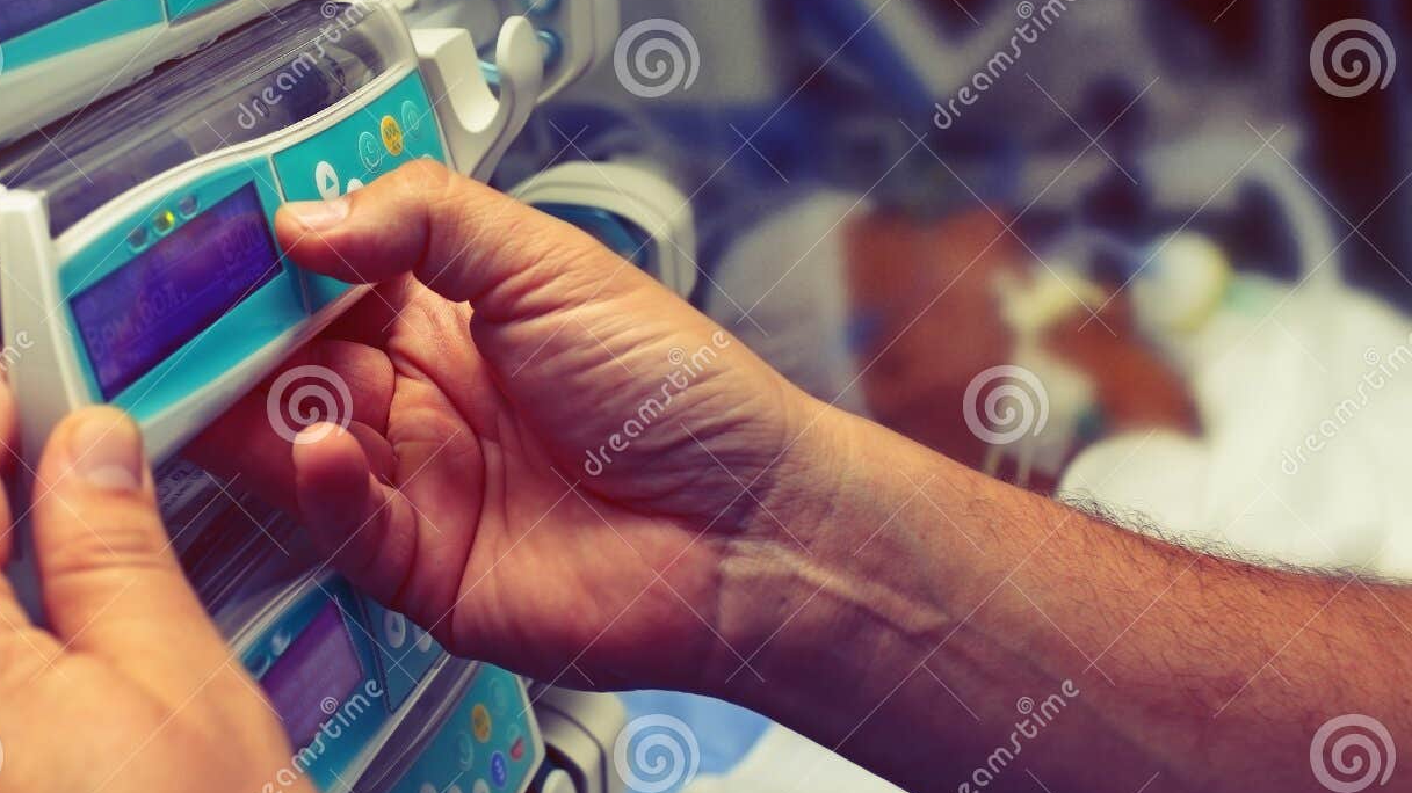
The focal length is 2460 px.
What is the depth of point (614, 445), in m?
0.717
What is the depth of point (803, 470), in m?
0.731
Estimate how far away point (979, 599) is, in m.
0.722
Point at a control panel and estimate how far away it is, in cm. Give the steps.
Position in the image: (223, 257)
Edge pixels: (85, 372), (424, 91)
Span in the image = √((424 - 85)² + (372 - 91)²) = 440 px
True span ≈ 11.0 cm
Distance from the camera = focal length · true span / span in the image = 2460 · 11.0 / 440 = 61.5 cm
